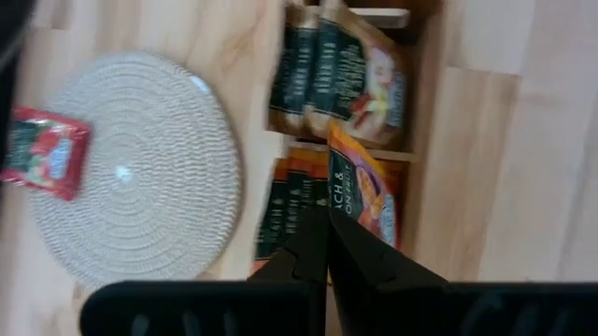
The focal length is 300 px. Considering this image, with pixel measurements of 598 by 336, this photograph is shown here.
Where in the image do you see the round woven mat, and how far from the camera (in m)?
(131, 168), 0.238 m

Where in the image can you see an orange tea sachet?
[366,191]

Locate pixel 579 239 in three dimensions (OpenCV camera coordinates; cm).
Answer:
(16.9, 4.2, 18.2)

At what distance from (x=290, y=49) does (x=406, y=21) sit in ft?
0.222

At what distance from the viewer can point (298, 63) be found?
0.147 metres

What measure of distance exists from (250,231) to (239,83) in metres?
0.112

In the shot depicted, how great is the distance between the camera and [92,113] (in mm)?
245

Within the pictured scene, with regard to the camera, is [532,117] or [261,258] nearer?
[261,258]

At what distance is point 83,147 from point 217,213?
0.417ft

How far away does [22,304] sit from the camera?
0.270m

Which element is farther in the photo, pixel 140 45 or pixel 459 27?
pixel 140 45

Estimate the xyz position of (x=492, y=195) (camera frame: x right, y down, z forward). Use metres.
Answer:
(0.123, 0.016, 0.192)

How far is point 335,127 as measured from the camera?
0.143 metres

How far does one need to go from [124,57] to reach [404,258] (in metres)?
0.260

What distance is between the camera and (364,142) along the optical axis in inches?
6.34

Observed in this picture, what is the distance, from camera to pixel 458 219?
0.644 feet

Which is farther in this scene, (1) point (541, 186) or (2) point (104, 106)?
(2) point (104, 106)

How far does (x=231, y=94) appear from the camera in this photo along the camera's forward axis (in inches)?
8.99

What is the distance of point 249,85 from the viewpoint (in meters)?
0.226
